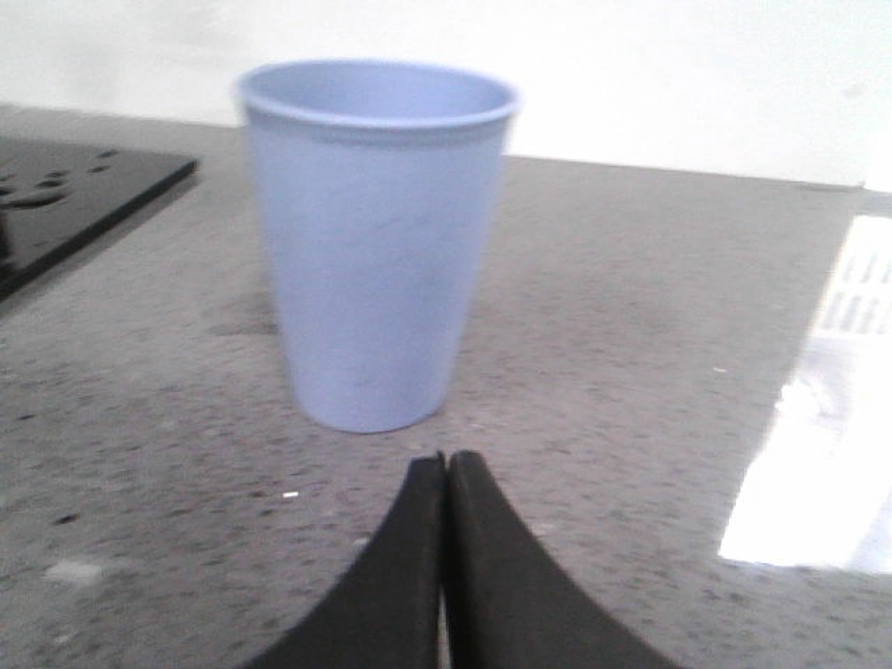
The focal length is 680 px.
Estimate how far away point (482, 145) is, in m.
0.19
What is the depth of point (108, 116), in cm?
53.6
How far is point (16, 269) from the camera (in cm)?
30.2
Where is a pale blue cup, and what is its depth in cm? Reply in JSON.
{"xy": [377, 154], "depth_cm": 16.7}
